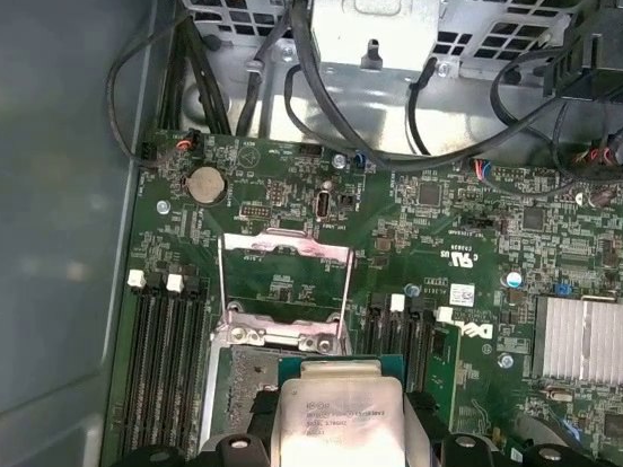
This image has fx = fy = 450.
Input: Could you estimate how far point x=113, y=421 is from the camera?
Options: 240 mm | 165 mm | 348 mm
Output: 240 mm
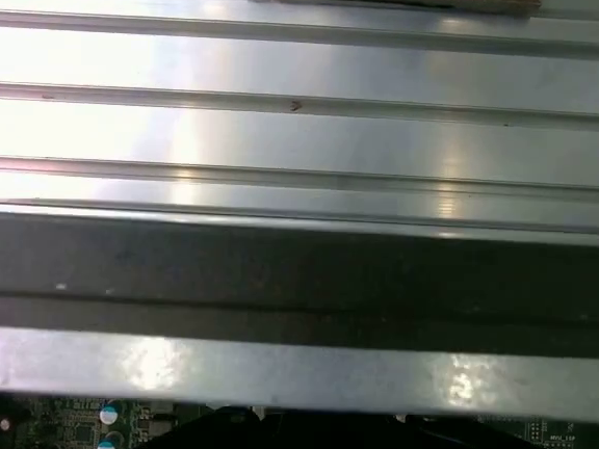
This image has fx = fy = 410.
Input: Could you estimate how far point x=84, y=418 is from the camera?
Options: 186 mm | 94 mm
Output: 186 mm
